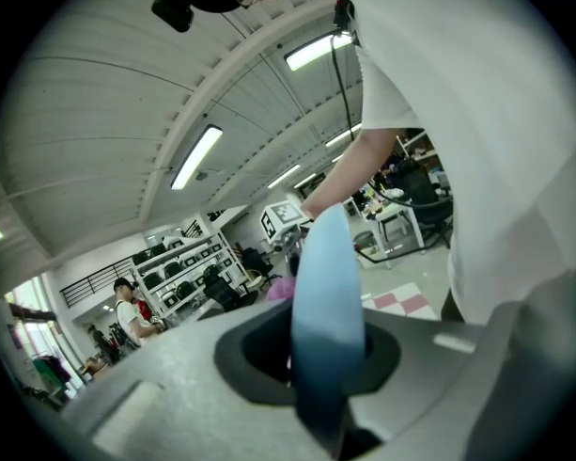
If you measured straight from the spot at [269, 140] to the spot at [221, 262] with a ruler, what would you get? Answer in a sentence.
That's roughly 3.05 m.
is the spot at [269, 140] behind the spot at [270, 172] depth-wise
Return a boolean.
false
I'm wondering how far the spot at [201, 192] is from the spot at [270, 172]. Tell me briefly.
Close to 2.22 m.
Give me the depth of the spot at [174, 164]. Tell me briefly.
1.91 m.
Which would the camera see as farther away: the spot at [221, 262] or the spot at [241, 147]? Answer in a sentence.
The more distant is the spot at [221, 262].
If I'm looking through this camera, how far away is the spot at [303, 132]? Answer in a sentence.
I'd estimate 3.18 m.
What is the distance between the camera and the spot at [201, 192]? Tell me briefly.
Looks like 3.37 m.
